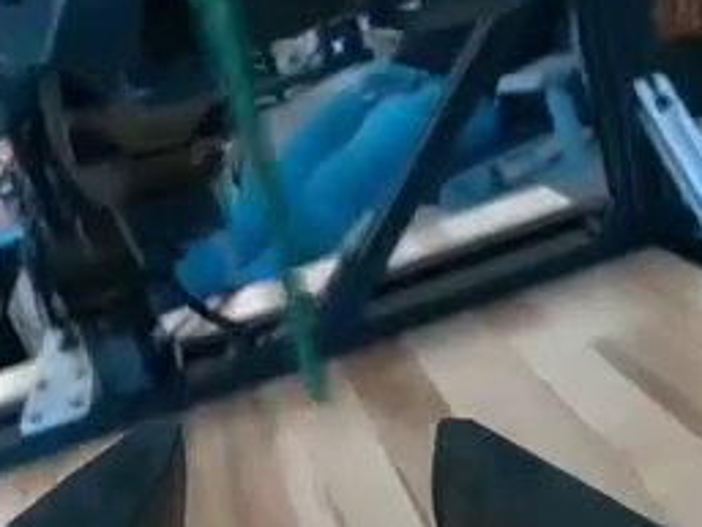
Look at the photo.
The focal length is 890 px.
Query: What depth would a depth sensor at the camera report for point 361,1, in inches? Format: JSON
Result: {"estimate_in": 8.4}
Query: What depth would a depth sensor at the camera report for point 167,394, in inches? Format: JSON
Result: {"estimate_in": 22.8}
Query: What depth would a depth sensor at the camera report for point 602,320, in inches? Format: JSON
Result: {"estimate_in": 21.5}
